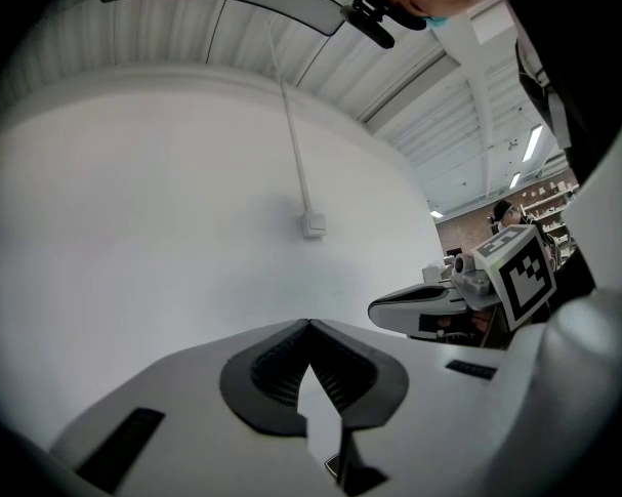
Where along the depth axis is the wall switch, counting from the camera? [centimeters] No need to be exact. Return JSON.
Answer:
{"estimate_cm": 53}
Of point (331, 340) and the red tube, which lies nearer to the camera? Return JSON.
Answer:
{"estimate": null}
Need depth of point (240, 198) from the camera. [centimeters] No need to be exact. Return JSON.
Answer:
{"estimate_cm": 46}
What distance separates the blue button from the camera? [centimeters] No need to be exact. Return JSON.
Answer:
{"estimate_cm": null}
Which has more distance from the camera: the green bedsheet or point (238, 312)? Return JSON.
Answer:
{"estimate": null}
